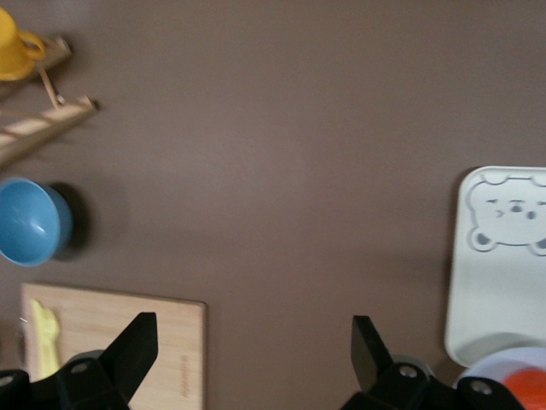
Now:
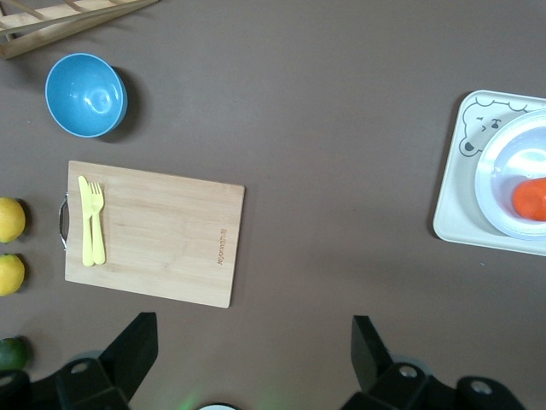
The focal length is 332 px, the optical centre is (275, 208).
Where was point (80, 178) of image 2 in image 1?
[34, 302]
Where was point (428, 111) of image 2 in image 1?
[419, 197]
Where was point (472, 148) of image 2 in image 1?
[487, 240]
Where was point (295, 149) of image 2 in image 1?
[257, 256]
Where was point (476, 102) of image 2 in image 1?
[483, 180]
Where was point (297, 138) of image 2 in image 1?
[258, 244]
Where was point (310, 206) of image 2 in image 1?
[283, 324]
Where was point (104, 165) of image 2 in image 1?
[59, 285]
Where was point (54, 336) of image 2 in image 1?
out of view
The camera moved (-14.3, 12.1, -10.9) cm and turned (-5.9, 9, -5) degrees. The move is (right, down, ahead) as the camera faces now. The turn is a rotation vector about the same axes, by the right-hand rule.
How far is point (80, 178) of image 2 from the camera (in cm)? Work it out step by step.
In image 1: (34, 302)
Lens distortion: small
Without the rotation = (34, 302) rotated by (5.9, -9, 5) degrees = (-57, 251)
Parallax in x = -57 - 80 = -137 px
Pixels from centre = -57 - 275 = -332 px
Depth = (focal length * move right - pixels from centre * move ahead) / parallax = (332 * (-14.3) - (-332) * (-10.9)) / (-137) = (-4747.6 - 3618.8) / (-137) = -8366.4 / (-137) = 61.1 cm
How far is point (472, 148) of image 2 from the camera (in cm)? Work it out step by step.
In image 1: (487, 240)
Lens distortion: small
Without the rotation = (487, 240) rotated by (5.9, -9, 5) degrees = (417, 219)
Parallax in y = 219 - 148 = 71 px
Pixels from centre = 219 - 208 = 11 px
Depth = (focal length * move down - pixels from centre * move ahead) / parallax = (332 * 12.1 - 11 * (-10.9)) / 71 = (4017.2 - (-119.9)) / 71 = 4137.1 / 71 = 58.3 cm
